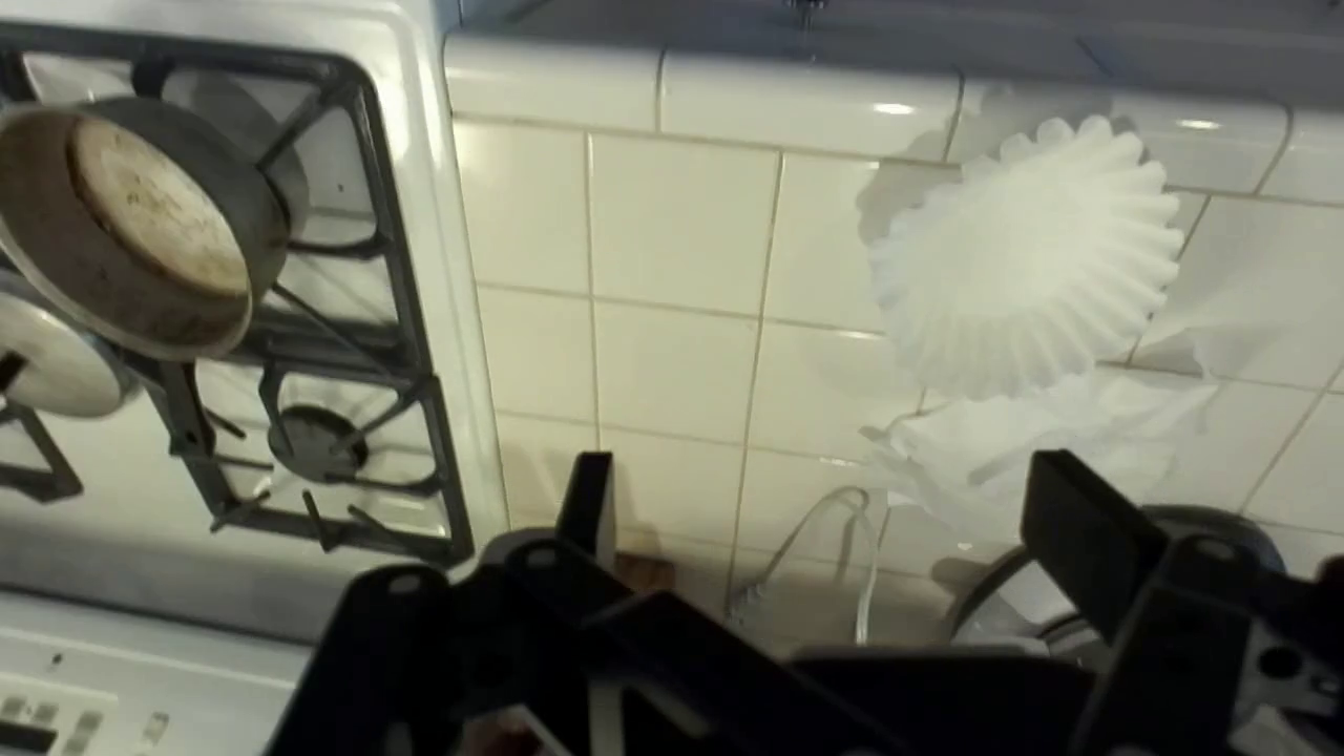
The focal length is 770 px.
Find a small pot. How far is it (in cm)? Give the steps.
Position in the image: (142, 213)
Edge pixels: (144, 99), (144, 354)
Size in the image = 354 − 99 = 255 px
Real size ≈ 15.6 cm
Distance = focal length × real size / size in the image = 770 × 15.6 / 255 = 47.1 cm
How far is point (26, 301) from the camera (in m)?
0.53
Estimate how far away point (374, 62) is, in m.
0.41
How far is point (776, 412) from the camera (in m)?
0.53
